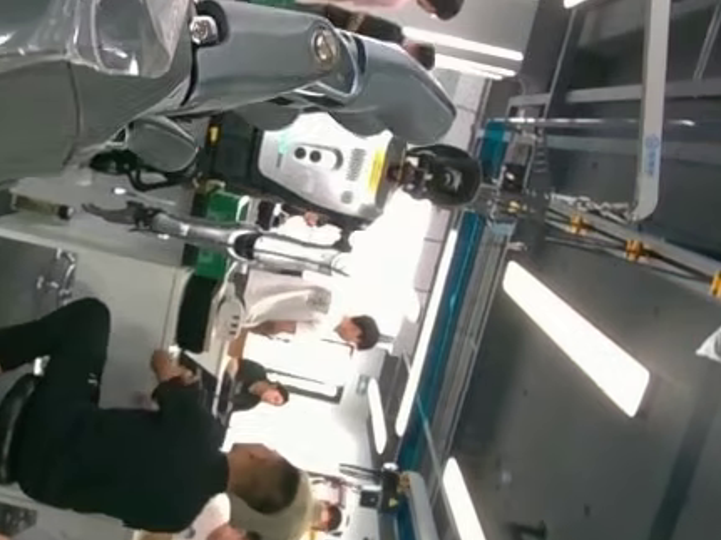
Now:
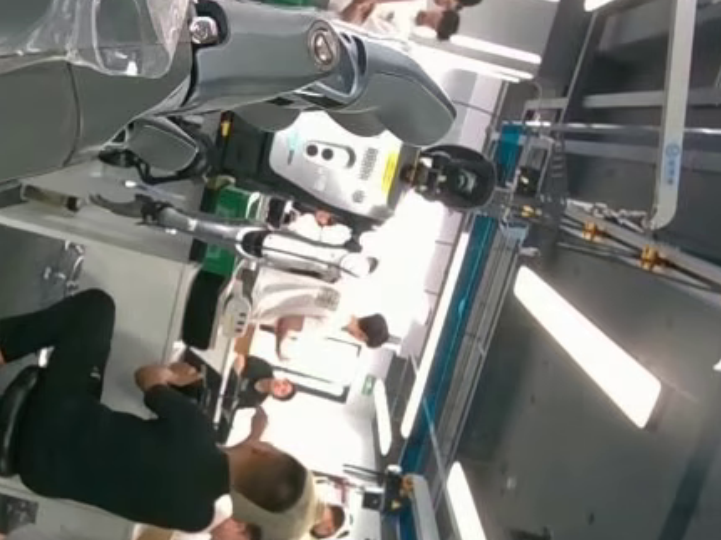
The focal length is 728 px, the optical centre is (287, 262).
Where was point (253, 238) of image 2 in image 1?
[244, 240]
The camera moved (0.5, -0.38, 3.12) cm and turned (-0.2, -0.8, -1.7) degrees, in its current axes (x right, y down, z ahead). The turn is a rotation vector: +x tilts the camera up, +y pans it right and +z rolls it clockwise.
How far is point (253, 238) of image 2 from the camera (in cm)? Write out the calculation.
Match in image 1: (244, 240)
Lens distortion: small
Corrected for the turn = (244, 240) rotated by (0.2, 0.8, 1.7) degrees = (255, 236)
Shift in x = 255 - 253 = 2 px, too small to triangulate
Estimated depth ~ 209.8 cm
